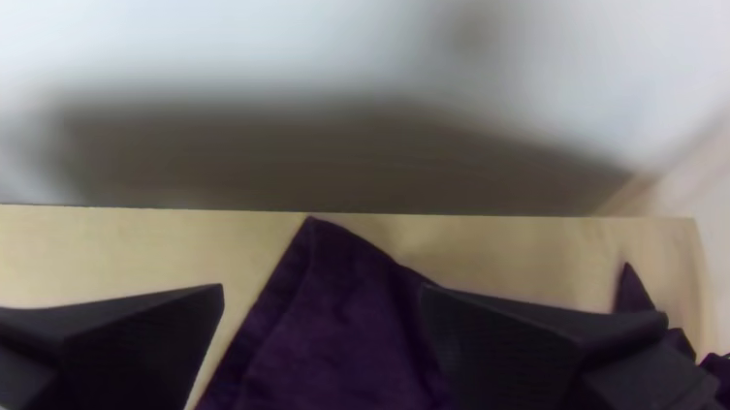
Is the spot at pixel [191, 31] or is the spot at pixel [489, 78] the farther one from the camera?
The spot at pixel [489, 78]
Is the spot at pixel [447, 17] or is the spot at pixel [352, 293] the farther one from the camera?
The spot at pixel [447, 17]
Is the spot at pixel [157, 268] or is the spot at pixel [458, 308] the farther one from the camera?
The spot at pixel [157, 268]
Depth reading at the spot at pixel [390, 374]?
13.4 cm
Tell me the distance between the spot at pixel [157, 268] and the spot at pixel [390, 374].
11.4 cm
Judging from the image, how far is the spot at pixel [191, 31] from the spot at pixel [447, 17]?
15.7 cm
